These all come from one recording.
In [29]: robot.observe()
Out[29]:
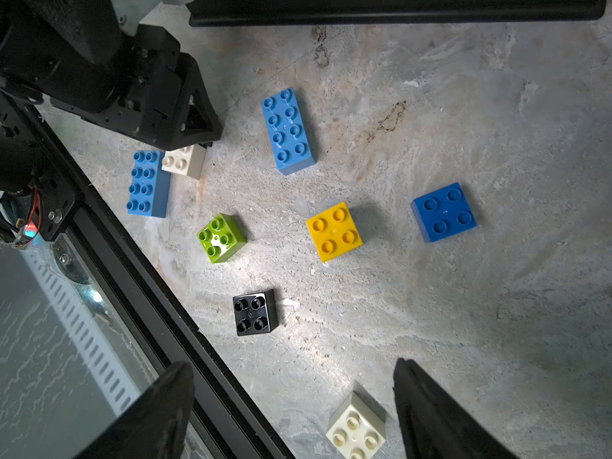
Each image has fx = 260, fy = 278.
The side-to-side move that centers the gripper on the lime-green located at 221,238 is 6.1 cm left.
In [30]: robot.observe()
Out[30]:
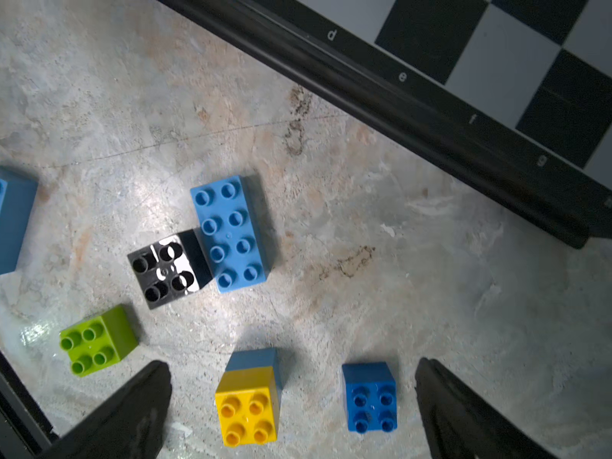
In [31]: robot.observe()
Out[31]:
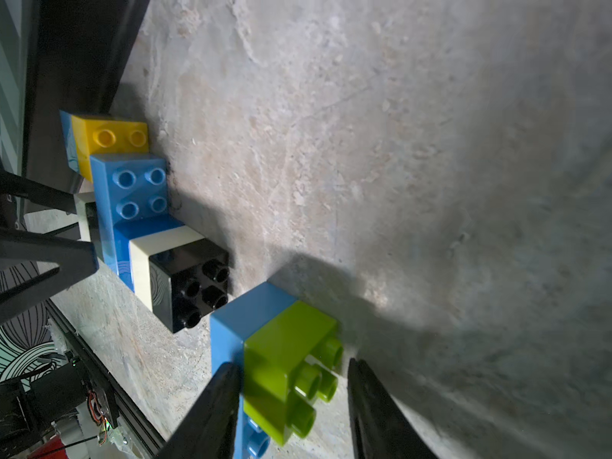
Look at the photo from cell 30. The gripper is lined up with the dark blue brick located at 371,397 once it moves 5.2 cm right and 7.9 cm down.
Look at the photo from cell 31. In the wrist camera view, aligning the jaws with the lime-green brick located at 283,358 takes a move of 0.2 cm left and 1.5 cm up.
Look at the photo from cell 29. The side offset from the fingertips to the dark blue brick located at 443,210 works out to 10.7 cm right.
